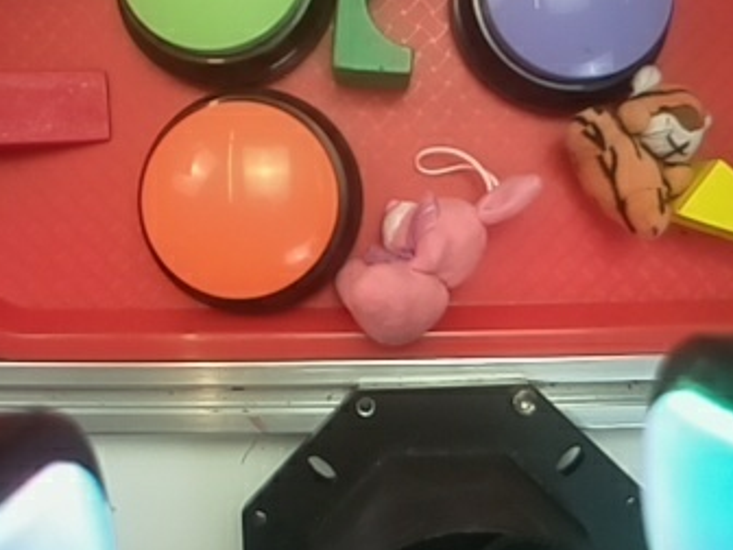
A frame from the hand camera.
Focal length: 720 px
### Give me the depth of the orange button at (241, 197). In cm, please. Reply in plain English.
Estimated at 26 cm.

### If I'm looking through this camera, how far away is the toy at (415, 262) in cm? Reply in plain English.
Estimated at 25 cm.

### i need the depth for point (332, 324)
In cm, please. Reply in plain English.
It's about 28 cm away.

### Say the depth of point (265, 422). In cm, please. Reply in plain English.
The depth is 29 cm.

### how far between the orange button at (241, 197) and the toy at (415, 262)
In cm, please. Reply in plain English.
It comes to 7 cm.

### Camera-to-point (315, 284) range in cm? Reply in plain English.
The depth is 28 cm.

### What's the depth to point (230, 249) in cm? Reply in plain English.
Around 26 cm.

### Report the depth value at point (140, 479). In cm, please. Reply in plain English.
I'd say 29 cm.

